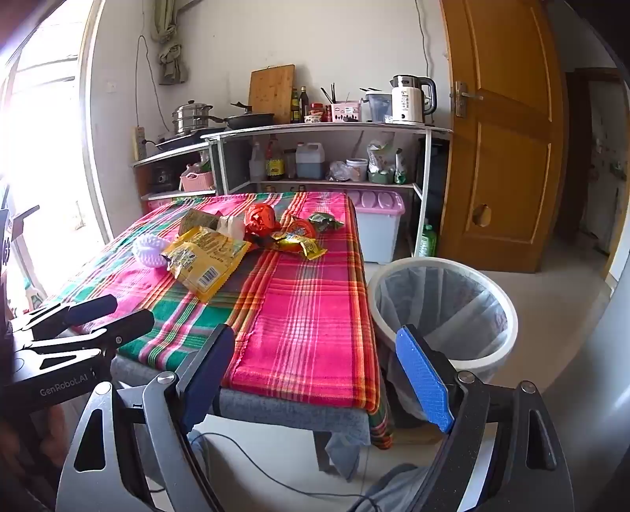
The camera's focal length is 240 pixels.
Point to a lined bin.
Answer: (445, 311)
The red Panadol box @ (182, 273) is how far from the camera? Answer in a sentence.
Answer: I can't spot any red Panadol box.
